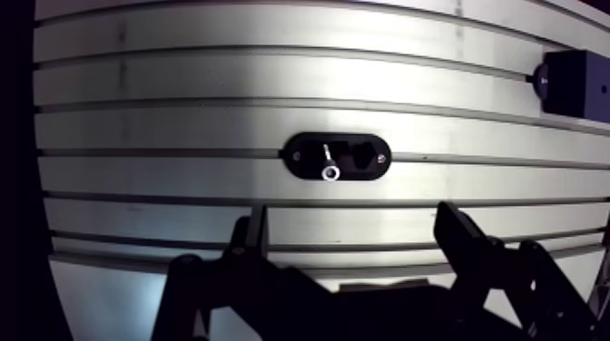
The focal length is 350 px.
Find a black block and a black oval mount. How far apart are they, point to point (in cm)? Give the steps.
Black block: at (576, 99), depth ≈ 27.4 cm
Black oval mount: at (359, 153), depth ≈ 31.9 cm
Offset in the image plane ≈ 25.1 cm
Depth offset = 31.9 - 27.4 = 4.5 cm
Total distance = √(offset in the image plane² + depth offset²) = √(25.1² + 4.5²) = 25.5 cm
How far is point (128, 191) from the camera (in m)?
0.34
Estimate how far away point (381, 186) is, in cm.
34.8
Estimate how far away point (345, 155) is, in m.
0.32
